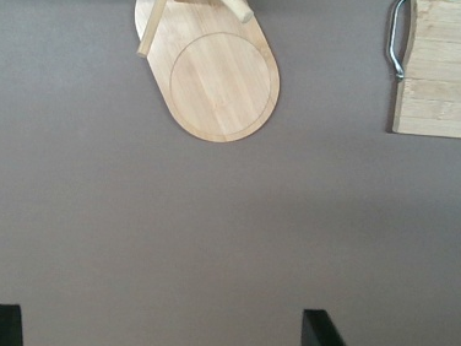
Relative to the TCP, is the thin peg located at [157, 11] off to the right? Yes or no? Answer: no
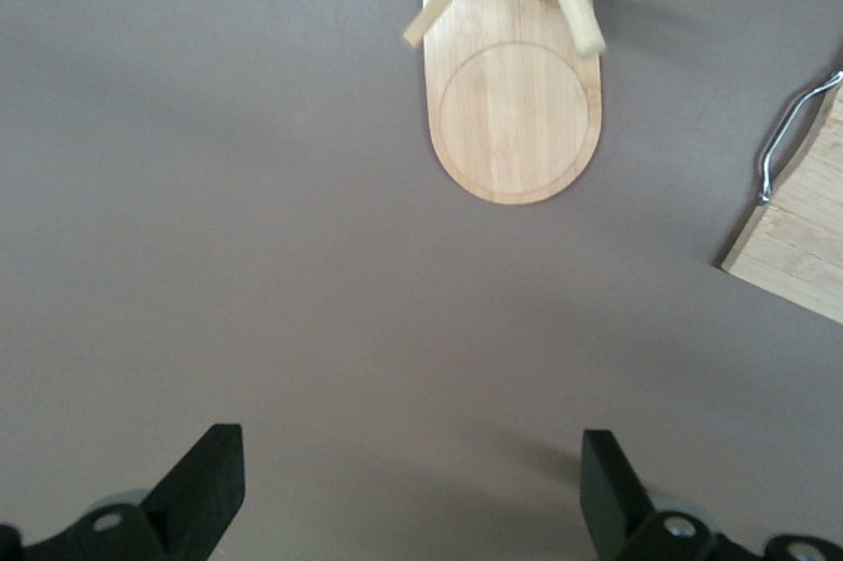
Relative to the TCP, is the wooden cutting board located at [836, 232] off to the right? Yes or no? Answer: yes
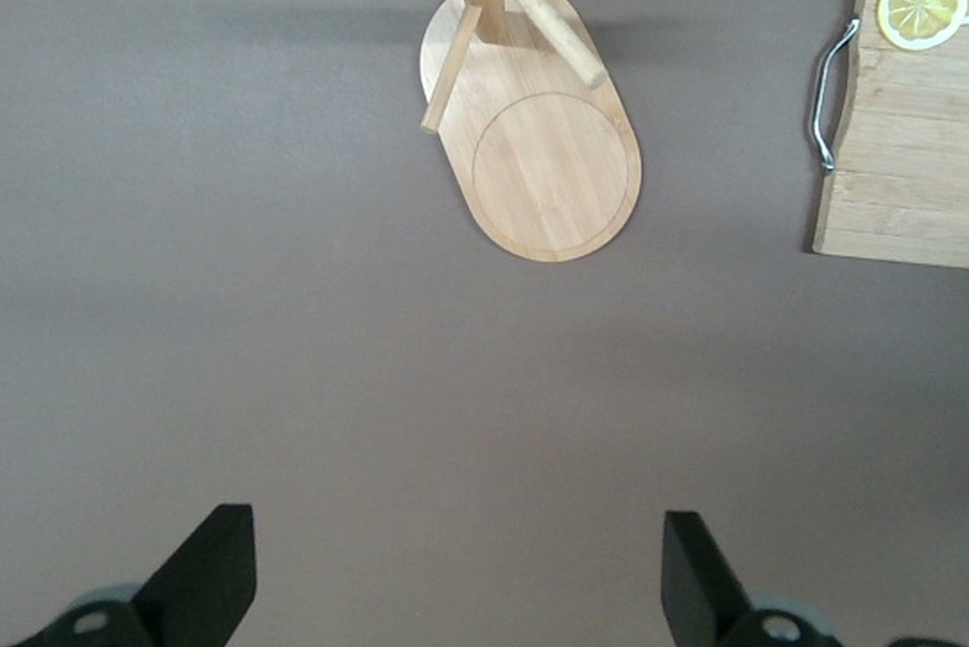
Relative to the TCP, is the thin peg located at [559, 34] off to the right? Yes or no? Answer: yes
